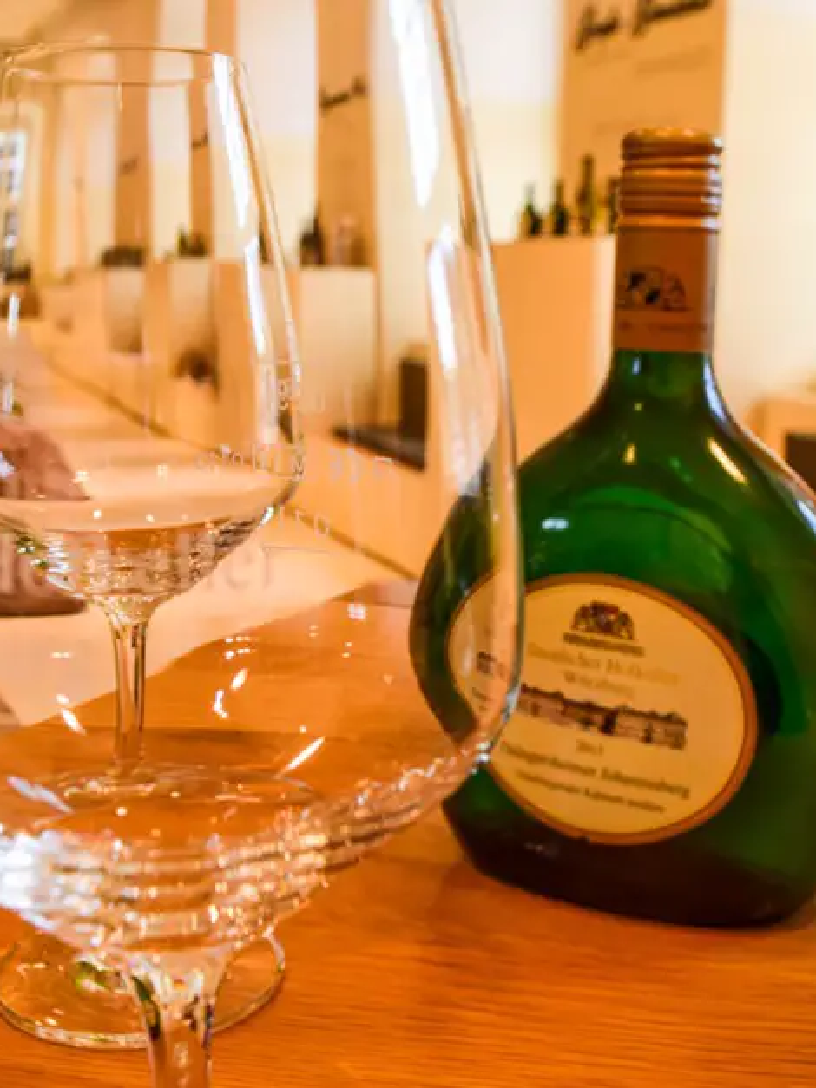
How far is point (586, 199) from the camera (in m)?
3.725
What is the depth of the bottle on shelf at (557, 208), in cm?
370.3
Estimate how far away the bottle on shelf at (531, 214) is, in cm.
391.2
